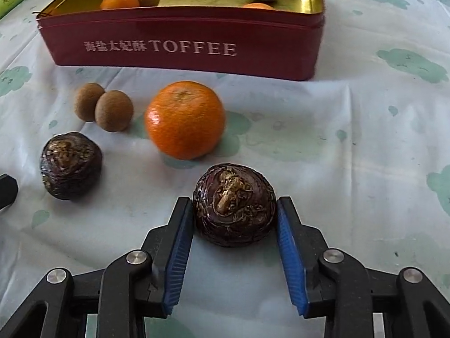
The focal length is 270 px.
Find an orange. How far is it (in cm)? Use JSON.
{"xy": [184, 119], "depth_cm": 12.8}
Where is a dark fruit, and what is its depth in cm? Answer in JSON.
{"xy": [233, 199], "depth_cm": 10.8}
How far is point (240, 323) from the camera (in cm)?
9.7
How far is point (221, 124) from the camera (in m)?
0.14
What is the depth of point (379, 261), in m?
0.11
